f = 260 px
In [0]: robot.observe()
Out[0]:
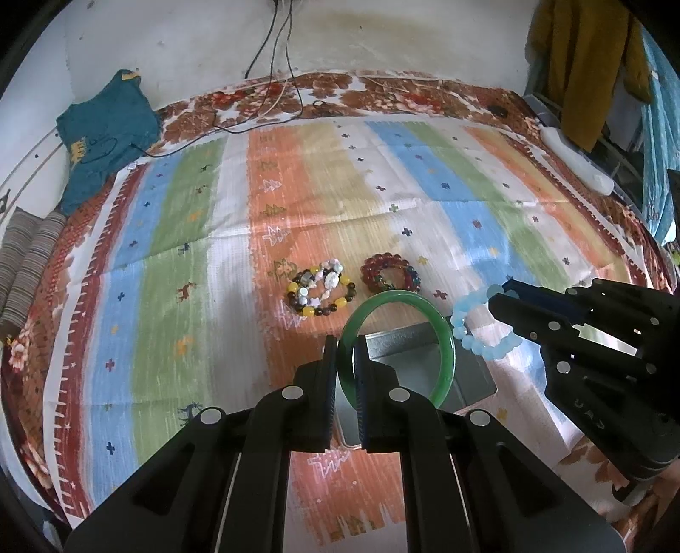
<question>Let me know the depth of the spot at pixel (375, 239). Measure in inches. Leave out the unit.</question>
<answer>14.8</answer>
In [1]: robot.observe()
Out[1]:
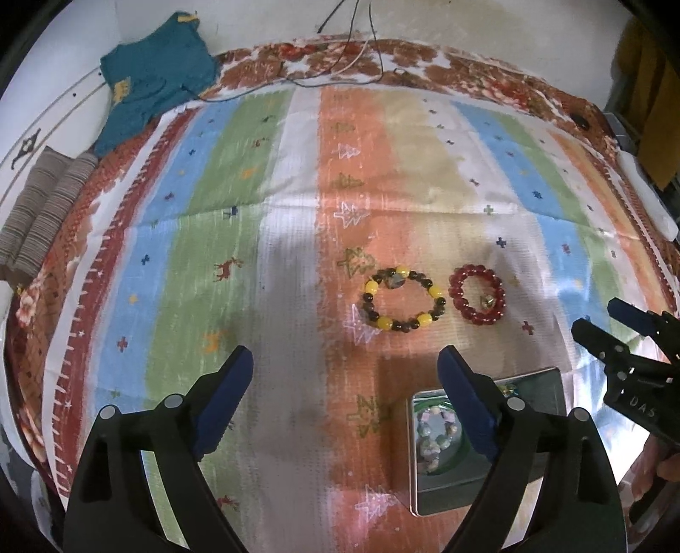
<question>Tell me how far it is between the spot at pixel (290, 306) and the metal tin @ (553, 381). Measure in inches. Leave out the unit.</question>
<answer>9.9</answer>
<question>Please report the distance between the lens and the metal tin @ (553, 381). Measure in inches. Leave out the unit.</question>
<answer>6.2</answer>
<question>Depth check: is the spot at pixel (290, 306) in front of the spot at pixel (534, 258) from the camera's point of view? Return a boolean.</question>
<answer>True</answer>
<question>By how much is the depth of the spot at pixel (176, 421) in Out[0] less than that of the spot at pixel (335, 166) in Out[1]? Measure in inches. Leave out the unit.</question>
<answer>5.4</answer>
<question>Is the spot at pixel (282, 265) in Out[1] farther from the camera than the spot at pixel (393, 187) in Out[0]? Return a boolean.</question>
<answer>False</answer>
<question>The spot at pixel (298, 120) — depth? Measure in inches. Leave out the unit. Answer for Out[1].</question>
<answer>15.8</answer>
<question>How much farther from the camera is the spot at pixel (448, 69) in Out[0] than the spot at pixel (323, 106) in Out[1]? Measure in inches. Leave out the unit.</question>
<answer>14.5</answer>
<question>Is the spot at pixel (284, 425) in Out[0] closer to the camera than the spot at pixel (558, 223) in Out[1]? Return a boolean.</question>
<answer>True</answer>
